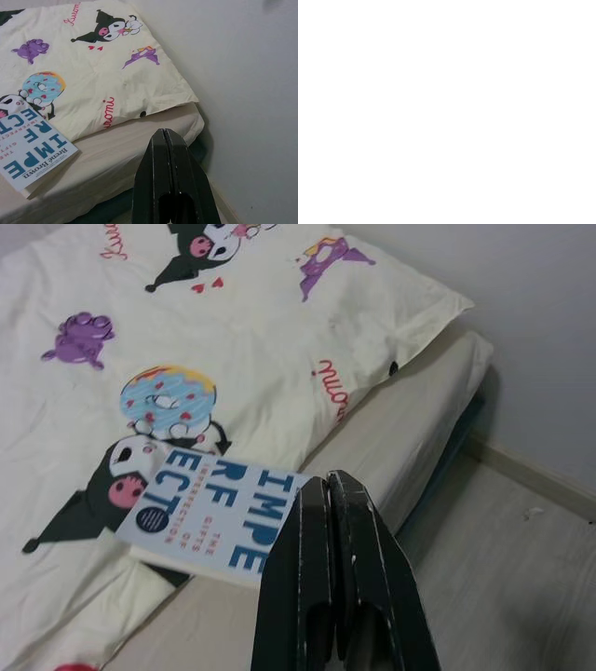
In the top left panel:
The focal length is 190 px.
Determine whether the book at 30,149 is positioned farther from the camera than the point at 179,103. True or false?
False
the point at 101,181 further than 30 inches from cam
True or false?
False
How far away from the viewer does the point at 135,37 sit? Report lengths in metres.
0.707 metres
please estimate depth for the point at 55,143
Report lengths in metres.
0.483 metres
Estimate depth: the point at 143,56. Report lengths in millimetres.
630 millimetres
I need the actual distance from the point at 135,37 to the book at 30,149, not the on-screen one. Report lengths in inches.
19.7 inches
